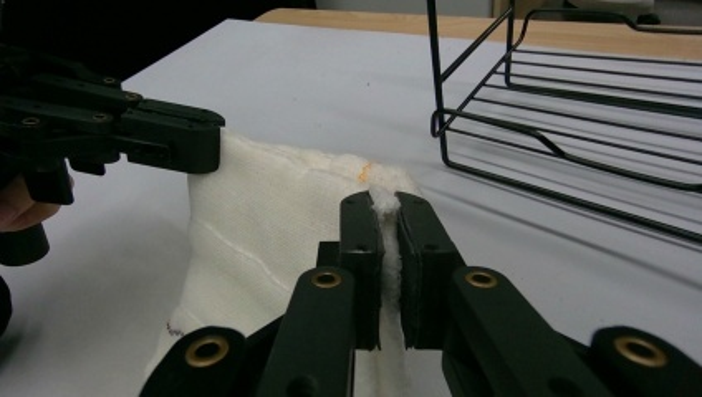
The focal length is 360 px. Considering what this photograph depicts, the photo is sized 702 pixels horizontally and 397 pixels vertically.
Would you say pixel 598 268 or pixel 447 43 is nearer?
pixel 598 268

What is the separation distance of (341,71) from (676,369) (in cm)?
37.5

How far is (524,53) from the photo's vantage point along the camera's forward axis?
325 millimetres

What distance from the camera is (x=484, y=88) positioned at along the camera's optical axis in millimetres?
304

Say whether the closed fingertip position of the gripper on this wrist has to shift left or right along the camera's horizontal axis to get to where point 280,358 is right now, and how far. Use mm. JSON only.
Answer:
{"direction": "left", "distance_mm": 18}

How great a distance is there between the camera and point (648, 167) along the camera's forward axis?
21.2 centimetres

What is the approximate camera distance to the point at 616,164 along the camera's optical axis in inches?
8.60

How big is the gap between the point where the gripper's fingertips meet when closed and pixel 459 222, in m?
0.119

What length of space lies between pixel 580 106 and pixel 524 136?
2.04 inches

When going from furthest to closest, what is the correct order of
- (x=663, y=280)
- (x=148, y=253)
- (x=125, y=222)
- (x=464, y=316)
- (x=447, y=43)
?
1. (x=447, y=43)
2. (x=125, y=222)
3. (x=148, y=253)
4. (x=663, y=280)
5. (x=464, y=316)

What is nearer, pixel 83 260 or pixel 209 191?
pixel 209 191

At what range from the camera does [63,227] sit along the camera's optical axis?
0.308m

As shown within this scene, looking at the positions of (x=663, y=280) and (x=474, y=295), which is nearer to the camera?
(x=474, y=295)

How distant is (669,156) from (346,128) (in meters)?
0.220

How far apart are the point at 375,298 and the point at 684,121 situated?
26.9 centimetres

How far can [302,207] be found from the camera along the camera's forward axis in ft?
0.422

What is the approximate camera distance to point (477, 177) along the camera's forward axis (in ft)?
0.780

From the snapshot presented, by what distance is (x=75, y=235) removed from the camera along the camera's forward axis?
296mm

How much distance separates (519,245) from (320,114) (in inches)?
8.33

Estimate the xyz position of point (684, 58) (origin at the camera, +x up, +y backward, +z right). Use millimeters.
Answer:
(115, -296, 276)

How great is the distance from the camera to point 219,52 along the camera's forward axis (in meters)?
0.519

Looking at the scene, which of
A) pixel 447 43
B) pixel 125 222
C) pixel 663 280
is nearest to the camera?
pixel 663 280

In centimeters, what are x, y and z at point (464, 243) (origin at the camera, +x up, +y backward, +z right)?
(-2.6, -20.5, 6.5)

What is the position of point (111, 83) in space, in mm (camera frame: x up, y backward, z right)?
(58, -180, -120)

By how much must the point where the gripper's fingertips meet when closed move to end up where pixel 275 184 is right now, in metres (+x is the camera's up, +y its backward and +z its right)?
(0.012, -0.029, -0.038)

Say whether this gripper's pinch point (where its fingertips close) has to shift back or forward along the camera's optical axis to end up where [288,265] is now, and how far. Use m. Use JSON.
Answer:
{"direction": "forward", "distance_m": 0.024}
